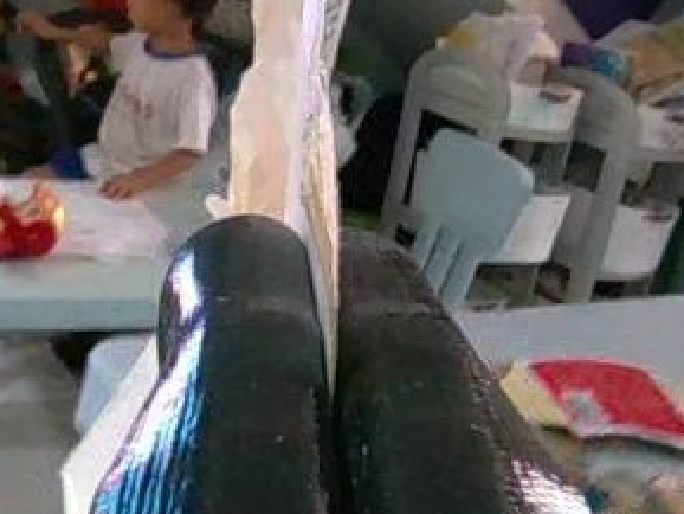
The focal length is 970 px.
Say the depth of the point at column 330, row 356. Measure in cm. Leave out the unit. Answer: 7.6
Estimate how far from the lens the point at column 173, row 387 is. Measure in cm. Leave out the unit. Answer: 6.7
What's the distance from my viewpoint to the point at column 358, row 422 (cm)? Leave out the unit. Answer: 6.9
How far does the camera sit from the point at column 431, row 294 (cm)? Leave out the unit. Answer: 8.5
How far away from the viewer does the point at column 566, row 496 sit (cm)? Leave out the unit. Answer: 6.7
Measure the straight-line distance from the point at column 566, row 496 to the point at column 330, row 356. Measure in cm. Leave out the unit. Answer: 2.0
